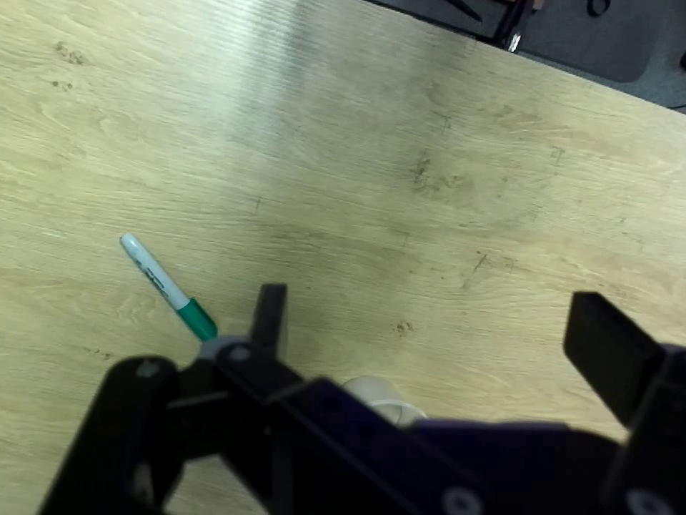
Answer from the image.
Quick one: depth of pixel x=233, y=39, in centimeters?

It's 46.5 cm away.

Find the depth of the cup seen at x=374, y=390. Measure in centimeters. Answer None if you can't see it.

Around 55.3 cm.

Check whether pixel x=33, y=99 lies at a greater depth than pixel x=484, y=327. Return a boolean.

False

